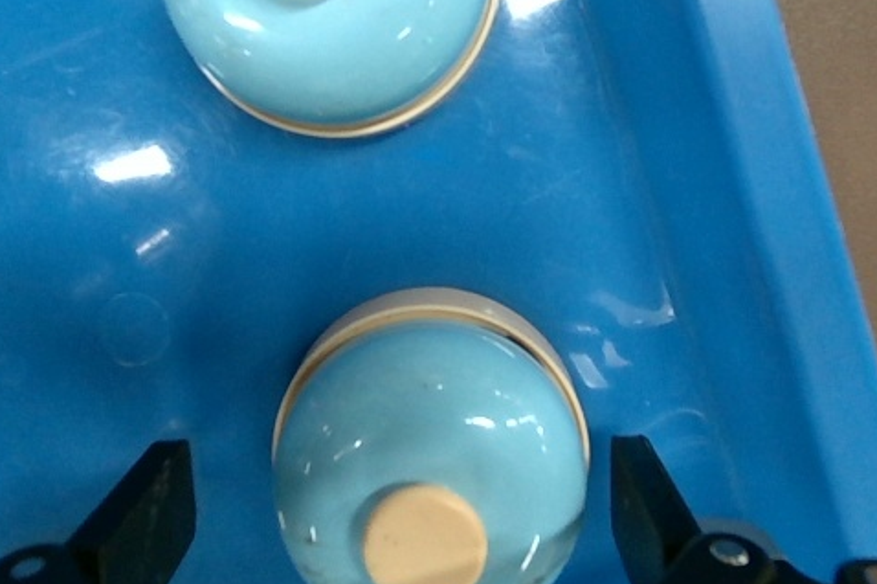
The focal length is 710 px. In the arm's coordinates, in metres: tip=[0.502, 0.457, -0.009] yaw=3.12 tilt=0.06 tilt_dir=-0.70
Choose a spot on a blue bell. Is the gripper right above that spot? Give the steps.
Blue bell: at (430, 469)
Spot straight below the gripper: (401, 450)
Gap right in the picture ≈ 0.010 m
Gap up in the picture ≈ 0.019 m, ignoring height (the point only appears below the landing spot because of the viewpoint)
Picture right, in the arm's axes = (cos(yaw), sin(yaw)) = (cos(3.12), sin(3.12)) = (-1.000, 0.022)
Picture up, in the arm's axes = (-sin(yaw), cos(yaw)) = (-0.022, -1.000)
Move = gap right * picture right + gap up * picture up = 0.010 * (-1.000, 0.022) + 0.019 * (-0.022, -1.000) = (-0.010, -0.019) m
Goal = tip + move = (0.502, 0.457) + (-0.010, -0.019) = (0.492, 0.438) m
Length of the move = sqrt((-0.010)^2 + (-0.019)^2) = 0.021 m
Lined up (within 0.02 m)? 0.021 >= 0.02, so no
